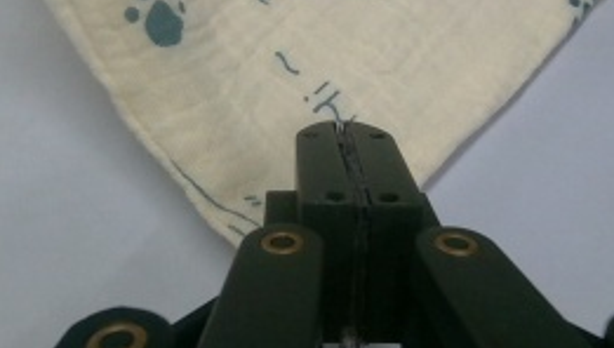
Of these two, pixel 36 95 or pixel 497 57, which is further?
pixel 497 57

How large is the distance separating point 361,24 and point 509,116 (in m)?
0.045

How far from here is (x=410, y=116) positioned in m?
0.119

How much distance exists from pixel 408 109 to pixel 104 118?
0.070 m

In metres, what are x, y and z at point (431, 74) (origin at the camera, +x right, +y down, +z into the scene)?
(0.031, -0.025, 0.126)

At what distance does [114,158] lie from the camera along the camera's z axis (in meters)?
0.114

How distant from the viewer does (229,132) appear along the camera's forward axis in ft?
0.357

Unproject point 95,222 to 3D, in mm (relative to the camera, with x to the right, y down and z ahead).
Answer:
(-45, 10, 107)

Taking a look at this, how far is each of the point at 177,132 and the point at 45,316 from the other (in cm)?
4.4

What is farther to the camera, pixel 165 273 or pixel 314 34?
pixel 314 34

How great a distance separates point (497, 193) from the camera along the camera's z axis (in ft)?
0.403

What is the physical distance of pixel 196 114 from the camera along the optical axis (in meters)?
0.109

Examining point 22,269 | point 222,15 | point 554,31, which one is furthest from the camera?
point 554,31

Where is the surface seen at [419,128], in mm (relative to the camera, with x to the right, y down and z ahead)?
(26, -10, 117)

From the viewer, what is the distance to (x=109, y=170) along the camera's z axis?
11.2 centimetres

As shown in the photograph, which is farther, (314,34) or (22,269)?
(314,34)

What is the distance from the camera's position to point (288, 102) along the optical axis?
117 mm

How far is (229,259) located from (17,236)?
0.044 meters

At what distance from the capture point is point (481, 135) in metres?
0.129

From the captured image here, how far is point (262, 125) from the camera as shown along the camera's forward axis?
0.112 meters

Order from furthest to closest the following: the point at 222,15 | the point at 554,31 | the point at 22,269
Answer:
the point at 554,31
the point at 222,15
the point at 22,269
